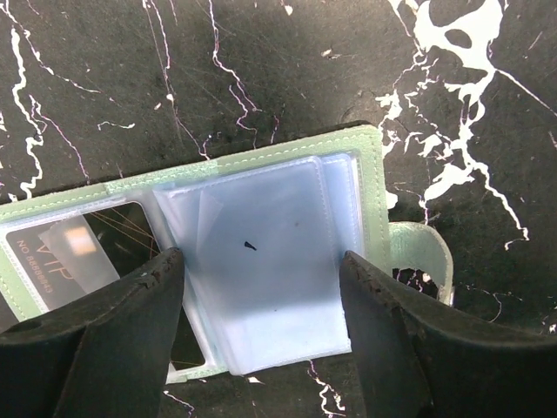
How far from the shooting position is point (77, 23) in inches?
4.56

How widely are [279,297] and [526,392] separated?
0.116 meters

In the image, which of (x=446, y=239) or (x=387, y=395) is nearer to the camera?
(x=387, y=395)

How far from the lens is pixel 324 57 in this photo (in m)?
0.124

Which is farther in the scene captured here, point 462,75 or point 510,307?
point 510,307

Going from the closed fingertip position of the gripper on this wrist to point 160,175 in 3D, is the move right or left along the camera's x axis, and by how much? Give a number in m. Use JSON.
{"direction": "left", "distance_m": 0.036}

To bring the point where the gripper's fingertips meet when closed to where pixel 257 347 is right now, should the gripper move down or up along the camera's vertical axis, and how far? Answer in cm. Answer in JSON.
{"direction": "down", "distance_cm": 4.3}

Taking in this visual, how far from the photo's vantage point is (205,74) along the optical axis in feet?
0.409

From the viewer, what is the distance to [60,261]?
0.492ft

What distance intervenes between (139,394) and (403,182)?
0.371 feet

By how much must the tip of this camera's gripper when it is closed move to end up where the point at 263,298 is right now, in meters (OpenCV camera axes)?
(0.001, 0.018, 0.008)

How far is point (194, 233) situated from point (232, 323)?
1.78 inches

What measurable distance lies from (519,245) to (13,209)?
205 millimetres

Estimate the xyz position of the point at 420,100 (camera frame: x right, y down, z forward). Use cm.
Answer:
(4.9, -3.8, 13.2)

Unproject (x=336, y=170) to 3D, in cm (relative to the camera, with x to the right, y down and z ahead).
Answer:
(2.1, -1.4, 13.9)

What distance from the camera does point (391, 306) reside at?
0.089m

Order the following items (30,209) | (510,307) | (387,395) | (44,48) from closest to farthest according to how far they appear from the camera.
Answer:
1. (387,395)
2. (44,48)
3. (30,209)
4. (510,307)

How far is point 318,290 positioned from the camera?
15.8 cm

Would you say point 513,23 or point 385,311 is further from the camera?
point 513,23

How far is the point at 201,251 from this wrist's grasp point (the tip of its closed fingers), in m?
0.023

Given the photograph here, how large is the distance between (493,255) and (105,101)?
16.4 cm

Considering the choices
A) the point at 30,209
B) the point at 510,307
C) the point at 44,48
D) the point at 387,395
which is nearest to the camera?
the point at 387,395

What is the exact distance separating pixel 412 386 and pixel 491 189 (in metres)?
0.101

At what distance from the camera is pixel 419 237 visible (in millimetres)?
153

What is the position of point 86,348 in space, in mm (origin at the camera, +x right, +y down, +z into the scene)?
(-35, 26, 67)

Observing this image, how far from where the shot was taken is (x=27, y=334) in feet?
0.211

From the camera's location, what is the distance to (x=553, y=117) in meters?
0.136
